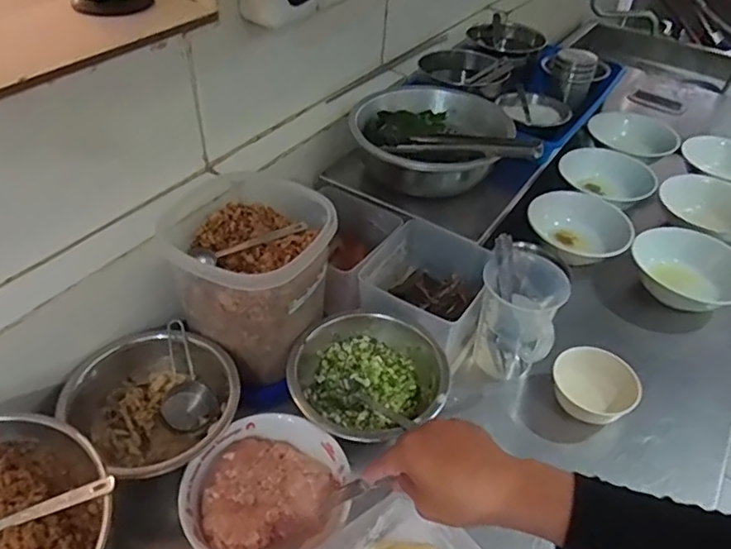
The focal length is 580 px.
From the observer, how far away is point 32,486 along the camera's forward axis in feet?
1.52

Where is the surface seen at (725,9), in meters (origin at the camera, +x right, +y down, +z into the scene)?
(1.151, -0.847, 1.844)

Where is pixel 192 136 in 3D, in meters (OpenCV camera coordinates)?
(-0.200, -0.159, 0.667)

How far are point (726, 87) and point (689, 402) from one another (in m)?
1.08

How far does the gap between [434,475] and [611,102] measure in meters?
1.13

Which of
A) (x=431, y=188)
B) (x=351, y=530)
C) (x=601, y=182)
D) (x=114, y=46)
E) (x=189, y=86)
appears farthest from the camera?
(x=601, y=182)

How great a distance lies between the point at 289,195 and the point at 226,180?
0.09 m

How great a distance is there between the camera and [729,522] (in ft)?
1.22

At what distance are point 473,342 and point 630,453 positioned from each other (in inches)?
8.19

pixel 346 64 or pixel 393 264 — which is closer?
pixel 393 264

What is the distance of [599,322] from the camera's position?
2.517 ft

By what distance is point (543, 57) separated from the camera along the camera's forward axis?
104.0cm

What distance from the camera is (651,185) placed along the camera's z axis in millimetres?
923

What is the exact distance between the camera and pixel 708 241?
2.611 ft

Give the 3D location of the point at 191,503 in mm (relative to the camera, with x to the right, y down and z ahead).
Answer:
(-155, 204, 515)

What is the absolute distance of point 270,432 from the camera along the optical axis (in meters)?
0.57

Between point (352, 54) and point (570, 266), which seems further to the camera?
point (352, 54)

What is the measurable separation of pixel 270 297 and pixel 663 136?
2.635ft

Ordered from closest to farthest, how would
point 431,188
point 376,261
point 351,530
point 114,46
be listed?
point 351,530, point 114,46, point 376,261, point 431,188

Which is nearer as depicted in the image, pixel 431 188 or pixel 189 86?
pixel 189 86

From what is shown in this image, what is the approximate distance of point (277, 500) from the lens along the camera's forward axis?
52.6cm

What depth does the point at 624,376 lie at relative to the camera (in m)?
0.64

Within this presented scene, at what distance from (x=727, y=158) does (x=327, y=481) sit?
89.6cm
